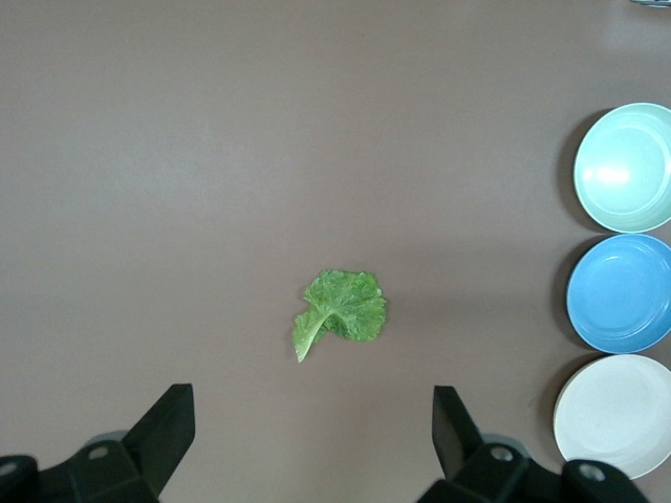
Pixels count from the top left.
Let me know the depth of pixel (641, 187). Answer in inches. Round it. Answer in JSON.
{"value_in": 25}
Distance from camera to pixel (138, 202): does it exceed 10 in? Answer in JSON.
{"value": true}
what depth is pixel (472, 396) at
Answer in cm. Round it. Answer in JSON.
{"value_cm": 69}
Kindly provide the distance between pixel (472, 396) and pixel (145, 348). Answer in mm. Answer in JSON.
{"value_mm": 545}
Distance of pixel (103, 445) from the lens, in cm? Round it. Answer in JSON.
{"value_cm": 11}
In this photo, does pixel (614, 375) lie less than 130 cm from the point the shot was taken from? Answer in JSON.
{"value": true}
